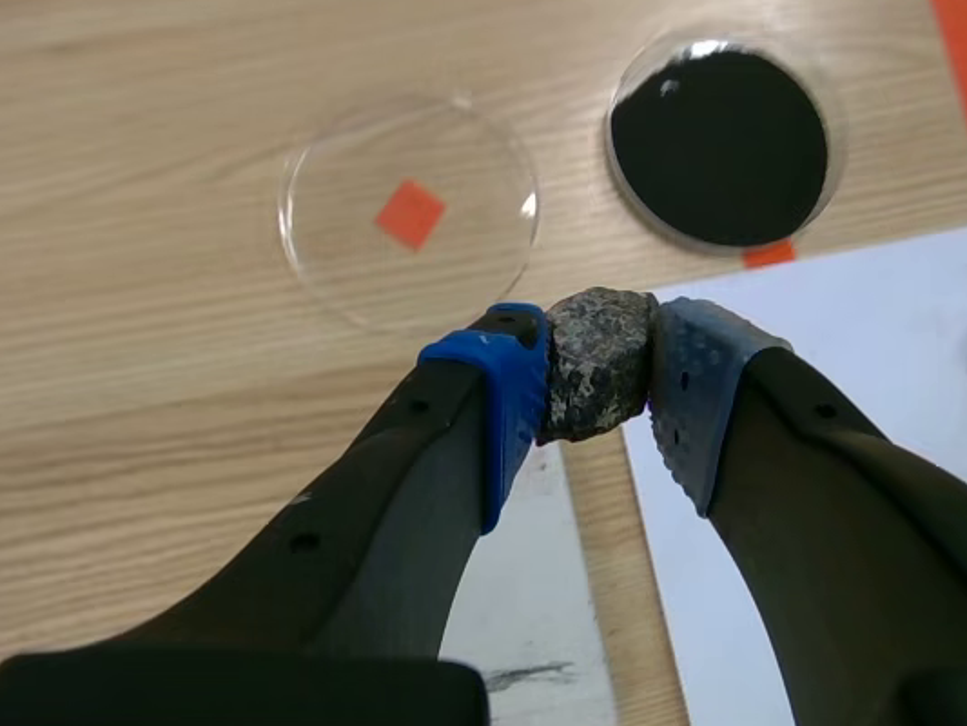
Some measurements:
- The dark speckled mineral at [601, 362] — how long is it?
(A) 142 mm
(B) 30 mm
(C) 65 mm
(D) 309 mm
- B
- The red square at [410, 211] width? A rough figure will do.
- 19 mm.
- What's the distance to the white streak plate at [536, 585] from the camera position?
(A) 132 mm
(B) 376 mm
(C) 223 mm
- C
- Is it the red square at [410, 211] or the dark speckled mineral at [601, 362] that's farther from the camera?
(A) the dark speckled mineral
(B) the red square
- B
